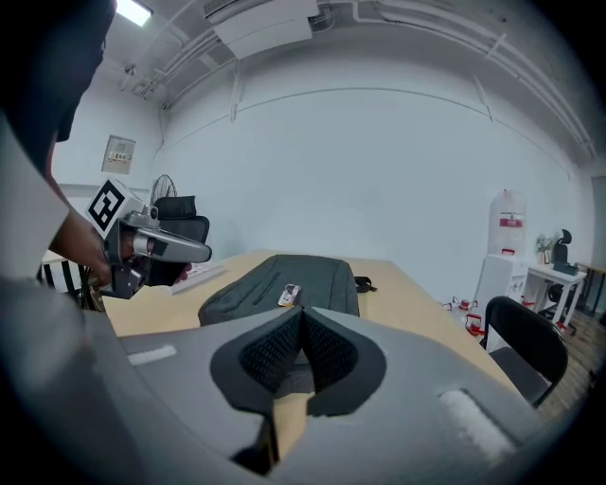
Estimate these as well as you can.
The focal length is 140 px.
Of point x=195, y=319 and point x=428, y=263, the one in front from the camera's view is point x=195, y=319.
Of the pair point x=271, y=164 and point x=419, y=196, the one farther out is point x=271, y=164.
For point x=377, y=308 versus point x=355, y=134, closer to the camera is point x=377, y=308.
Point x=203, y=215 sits 1.290 m from the camera.
